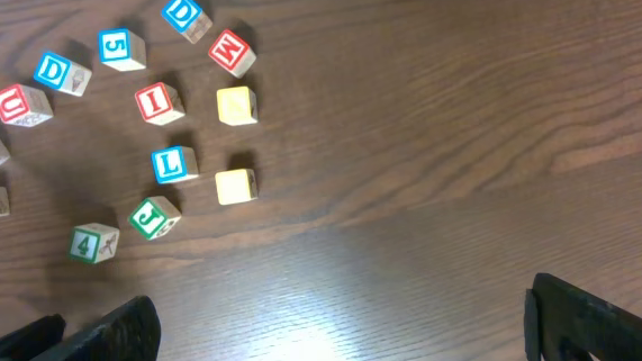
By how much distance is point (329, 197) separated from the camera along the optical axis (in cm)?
37.4

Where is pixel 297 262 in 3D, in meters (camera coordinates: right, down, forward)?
(-0.024, 0.085, 0.377)

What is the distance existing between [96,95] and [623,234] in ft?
1.843

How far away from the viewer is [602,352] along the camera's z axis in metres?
0.066

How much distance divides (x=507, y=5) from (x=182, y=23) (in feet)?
1.056

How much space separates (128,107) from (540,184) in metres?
0.431

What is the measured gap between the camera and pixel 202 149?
0.382 m

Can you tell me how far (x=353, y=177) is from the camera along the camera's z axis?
0.372 meters

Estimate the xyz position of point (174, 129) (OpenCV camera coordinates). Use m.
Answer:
(-0.152, -0.053, 0.384)

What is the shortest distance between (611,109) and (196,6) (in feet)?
1.381

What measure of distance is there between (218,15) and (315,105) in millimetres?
138

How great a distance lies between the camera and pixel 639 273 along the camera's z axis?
354 millimetres

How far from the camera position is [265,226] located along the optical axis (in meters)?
0.379

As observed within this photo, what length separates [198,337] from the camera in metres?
0.385

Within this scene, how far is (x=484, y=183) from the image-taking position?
14.29 inches

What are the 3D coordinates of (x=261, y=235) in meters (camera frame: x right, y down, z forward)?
(-0.061, 0.057, 0.379)

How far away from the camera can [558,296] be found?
79mm

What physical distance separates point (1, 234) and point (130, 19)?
26.9 centimetres

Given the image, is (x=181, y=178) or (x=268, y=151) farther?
(x=268, y=151)

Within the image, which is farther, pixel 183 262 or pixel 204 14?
pixel 183 262
